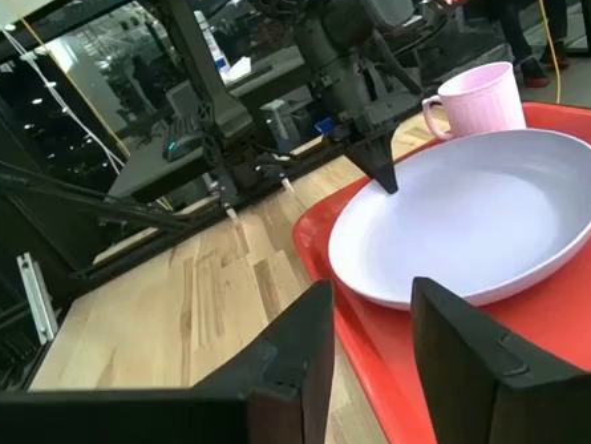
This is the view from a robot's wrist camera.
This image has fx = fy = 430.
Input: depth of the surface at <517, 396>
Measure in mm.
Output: 52 mm.
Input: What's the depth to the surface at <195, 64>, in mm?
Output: 644 mm.
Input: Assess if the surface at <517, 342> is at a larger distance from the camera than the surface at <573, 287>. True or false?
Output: False.
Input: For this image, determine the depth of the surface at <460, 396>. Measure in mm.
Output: 70 mm.
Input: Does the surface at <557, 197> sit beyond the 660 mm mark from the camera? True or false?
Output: False.
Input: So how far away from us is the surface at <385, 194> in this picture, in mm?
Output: 488 mm.
